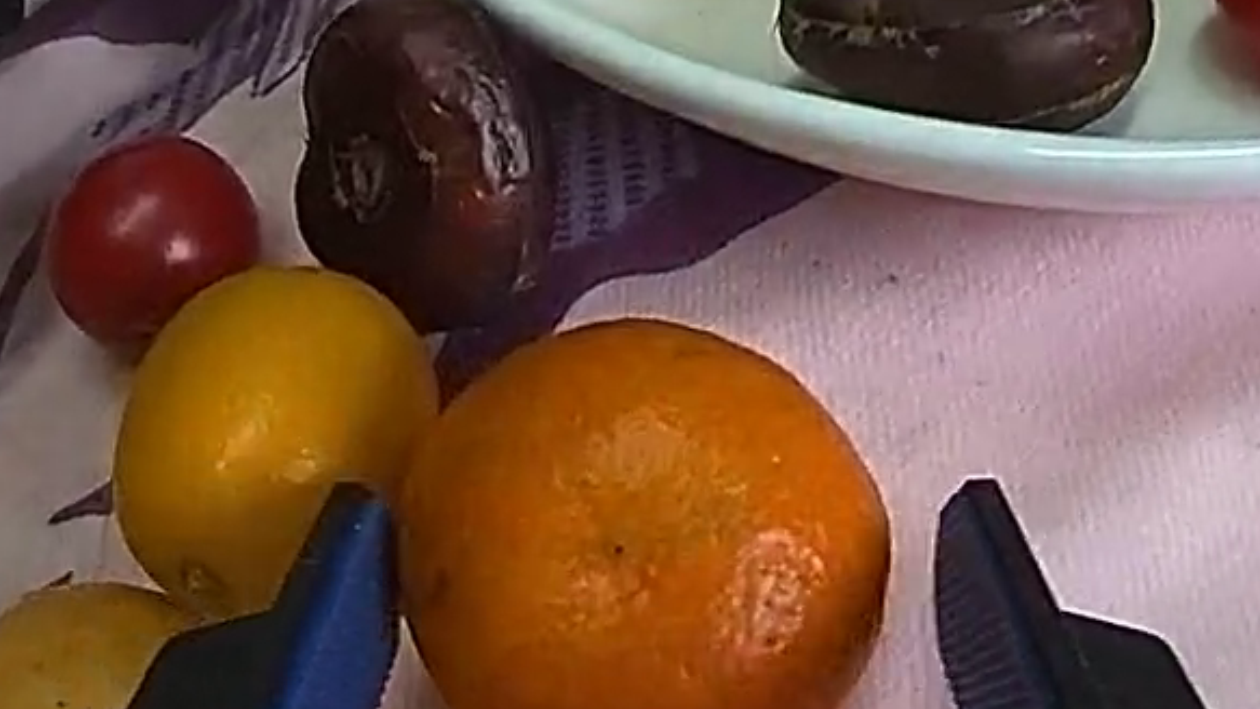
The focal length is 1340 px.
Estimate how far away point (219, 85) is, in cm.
21.4
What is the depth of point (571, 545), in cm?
10.8
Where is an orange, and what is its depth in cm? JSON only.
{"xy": [645, 543], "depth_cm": 10.7}
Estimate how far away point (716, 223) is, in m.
0.173
